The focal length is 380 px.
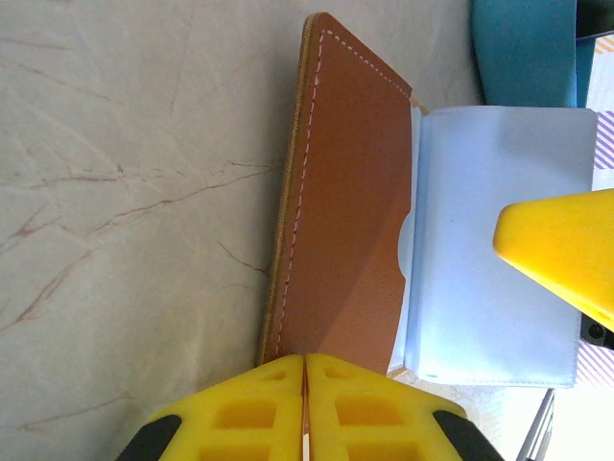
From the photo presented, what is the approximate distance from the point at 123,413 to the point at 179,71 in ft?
0.206

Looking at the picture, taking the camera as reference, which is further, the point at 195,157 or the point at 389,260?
the point at 389,260

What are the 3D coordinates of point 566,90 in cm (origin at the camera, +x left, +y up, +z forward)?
(-12.6, 6.7, 17.7)

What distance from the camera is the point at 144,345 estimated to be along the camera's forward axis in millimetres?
68

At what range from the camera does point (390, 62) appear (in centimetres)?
13.1

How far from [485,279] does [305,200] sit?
0.083m

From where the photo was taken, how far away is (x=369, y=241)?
0.111 m

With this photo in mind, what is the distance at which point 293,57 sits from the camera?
93 mm

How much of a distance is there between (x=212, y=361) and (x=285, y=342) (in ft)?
0.056

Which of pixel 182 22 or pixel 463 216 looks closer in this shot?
pixel 182 22

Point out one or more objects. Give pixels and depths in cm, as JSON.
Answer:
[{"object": "brown leather wallet", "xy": [345, 193], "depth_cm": 9.9}]

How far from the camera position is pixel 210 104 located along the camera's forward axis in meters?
0.076

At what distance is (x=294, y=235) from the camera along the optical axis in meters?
0.086

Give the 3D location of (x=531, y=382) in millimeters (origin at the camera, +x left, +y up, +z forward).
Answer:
(-84, -55, 135)

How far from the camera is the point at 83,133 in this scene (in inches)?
2.30

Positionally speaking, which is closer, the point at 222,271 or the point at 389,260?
the point at 222,271

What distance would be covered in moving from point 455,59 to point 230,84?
0.141 m

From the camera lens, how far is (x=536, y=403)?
47.5 centimetres
